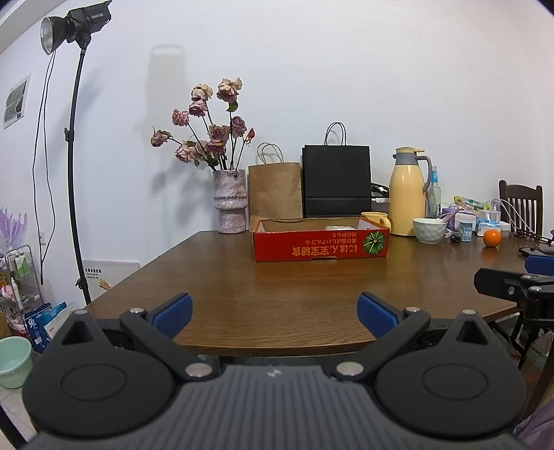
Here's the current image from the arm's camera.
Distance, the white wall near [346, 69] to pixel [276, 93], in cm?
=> ~33.4 cm
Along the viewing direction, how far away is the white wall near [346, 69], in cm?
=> I'd estimate 93.6 cm.
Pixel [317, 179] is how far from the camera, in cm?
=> Looks like 92.3 cm.
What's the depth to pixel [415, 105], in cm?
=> I'd say 94.6 cm.
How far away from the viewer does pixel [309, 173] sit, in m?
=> It's 0.923 m away.
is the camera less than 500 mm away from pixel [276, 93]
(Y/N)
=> N
